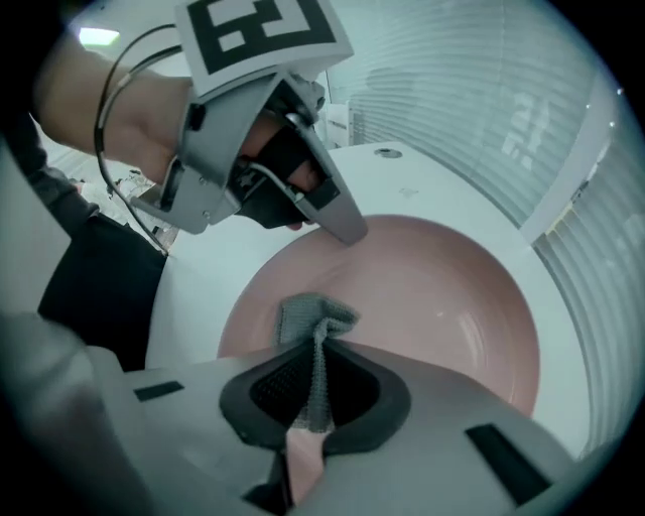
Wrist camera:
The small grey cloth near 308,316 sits 11 cm from the camera.
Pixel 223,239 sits 21 cm from the camera.
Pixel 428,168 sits 24 cm from the camera.
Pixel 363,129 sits 52 cm from the camera.
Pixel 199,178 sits 6 cm from the camera.
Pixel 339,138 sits 68 cm from the camera.
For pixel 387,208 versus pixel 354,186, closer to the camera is pixel 387,208.
